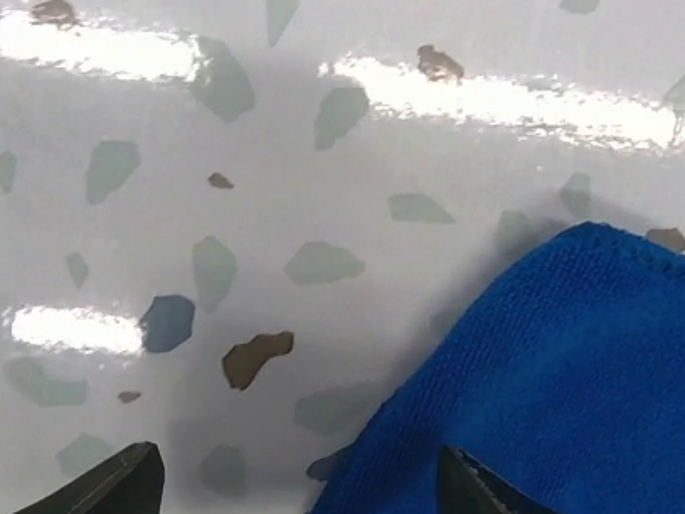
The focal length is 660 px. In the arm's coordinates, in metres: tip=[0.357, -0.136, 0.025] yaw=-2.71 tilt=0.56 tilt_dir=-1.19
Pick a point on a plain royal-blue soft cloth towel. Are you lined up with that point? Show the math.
Plain royal-blue soft cloth towel: at (663, 395)
Where the gripper would land: (296, 432)
Offset right in the picture ≈ 0.091 m
Offset up in the picture ≈ 0.010 m
Picture right, in the arm's axes = (cos(yaw), sin(yaw)) = (cos(-2.71), sin(-2.71)) = (-0.908, -0.418)
Picture up, in the arm's axes = (-sin(yaw), cos(yaw)) = (0.418, -0.908)
Move = offset right × picture right + offset up × picture up = 0.091 × (-0.908, -0.418) + 0.010 × (0.418, -0.908) = (-0.078, -0.047) m
Target = tip + move = (0.357, -0.136) + (-0.078, -0.047) = (0.279, -0.183) m
Length of the move = √((-0.078)² + (-0.047)²) = 0.091 m
Lined up (within 0.02 m)? 0.091 ≥ 0.02, so no
